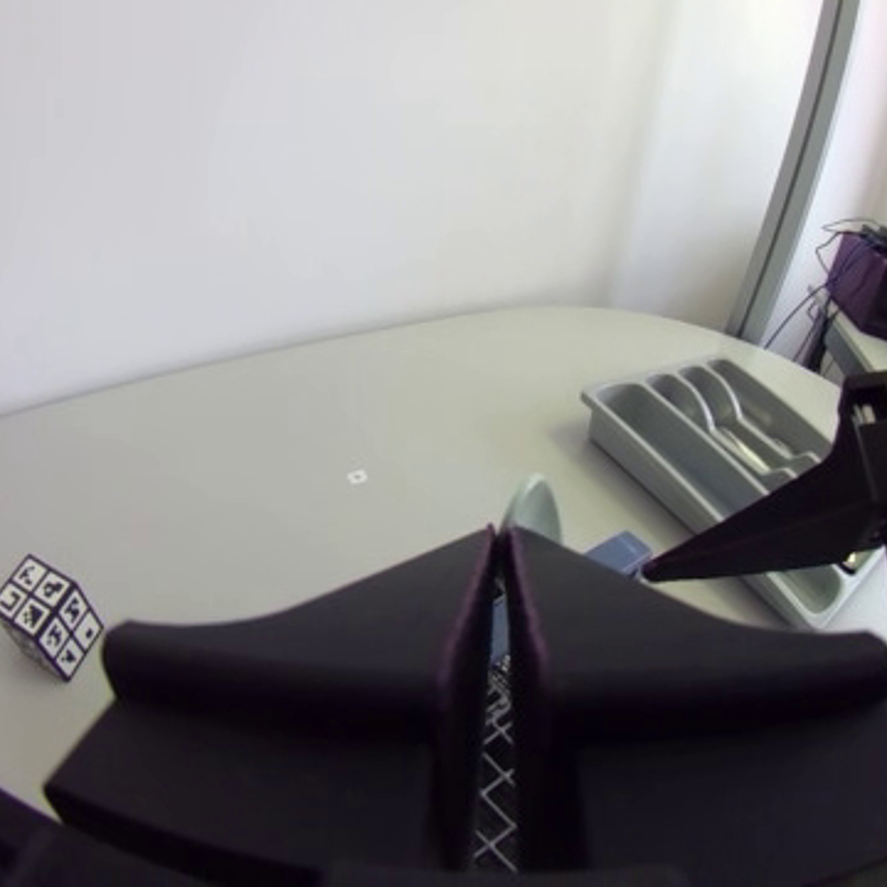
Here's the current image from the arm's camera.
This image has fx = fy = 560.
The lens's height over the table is 379 mm.
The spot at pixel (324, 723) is 335 mm above the table.
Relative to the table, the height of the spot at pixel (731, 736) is 339 mm.
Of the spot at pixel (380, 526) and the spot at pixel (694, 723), the spot at pixel (380, 526) is lower.
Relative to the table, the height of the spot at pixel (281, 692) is 337 mm.
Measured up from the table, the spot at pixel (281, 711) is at 336 mm.
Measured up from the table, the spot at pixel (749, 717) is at 341 mm.
